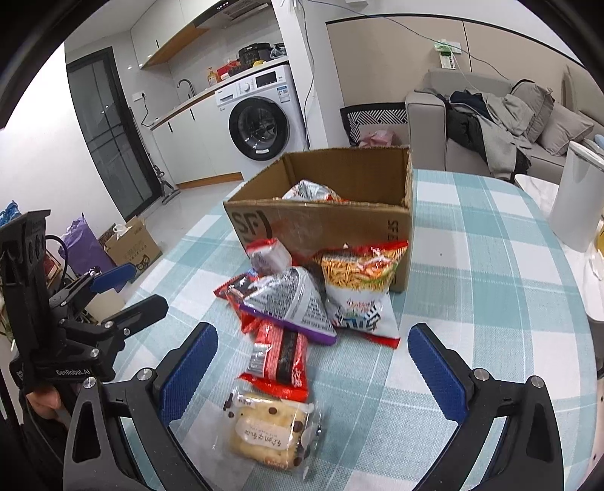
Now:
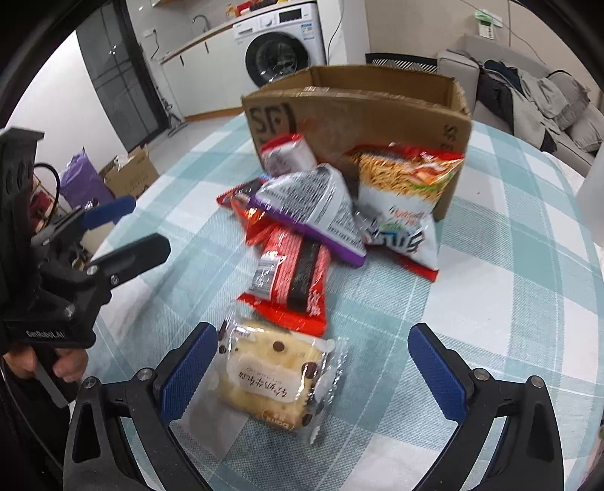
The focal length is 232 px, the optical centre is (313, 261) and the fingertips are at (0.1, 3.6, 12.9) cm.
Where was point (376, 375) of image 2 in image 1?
[351, 426]
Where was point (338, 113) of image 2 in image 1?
[302, 219]
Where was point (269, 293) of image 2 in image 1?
[262, 372]
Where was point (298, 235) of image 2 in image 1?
[279, 327]
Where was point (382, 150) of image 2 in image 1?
[338, 251]
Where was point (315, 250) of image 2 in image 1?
[294, 338]
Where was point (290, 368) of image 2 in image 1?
[282, 425]
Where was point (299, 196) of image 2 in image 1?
[276, 300]
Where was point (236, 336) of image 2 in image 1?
[240, 404]
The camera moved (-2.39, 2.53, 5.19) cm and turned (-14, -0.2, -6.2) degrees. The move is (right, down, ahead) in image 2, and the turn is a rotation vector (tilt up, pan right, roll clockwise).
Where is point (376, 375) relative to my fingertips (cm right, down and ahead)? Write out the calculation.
In image 1: (351, 426)
Lens distortion: too large to triangulate
Depth by eye ≈ 14.4 cm
Right of the camera ≈ 4.5 cm
Down from the camera ≈ 7.9 cm
From the fingertips = (right, down, depth) - fingertips = (4.5, 7.9, 14.4) - (0.1, 3.6, 12.9) = (4.4, 4.3, 1.5) cm
Between the fingers? no
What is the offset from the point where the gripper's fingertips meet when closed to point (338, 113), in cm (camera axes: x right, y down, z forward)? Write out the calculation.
In image 1: (302, 219)
Lens distortion: too large to triangulate
Depth by eye ≈ 16.3 cm
Right of the camera ≈ 2.1 cm
Down from the camera ≈ -12.2 cm
From the fingertips = (right, down, depth) - fingertips = (2.1, -12.2, 16.3) - (0.1, 3.6, 12.9) = (2.0, -15.8, 3.4) cm
Between the fingers? no
